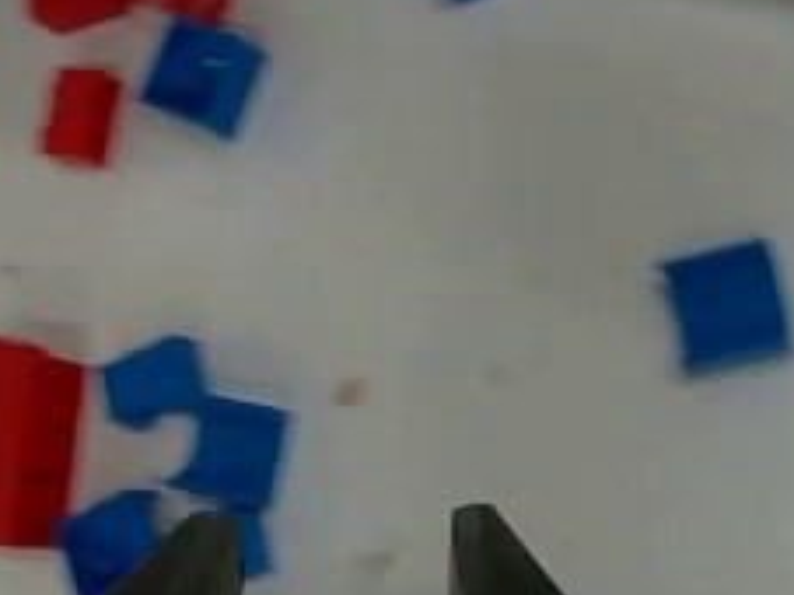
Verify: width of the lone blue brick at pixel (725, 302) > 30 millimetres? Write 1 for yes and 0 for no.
0
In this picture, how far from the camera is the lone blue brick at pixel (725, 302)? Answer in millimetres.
The depth is 194 millimetres.
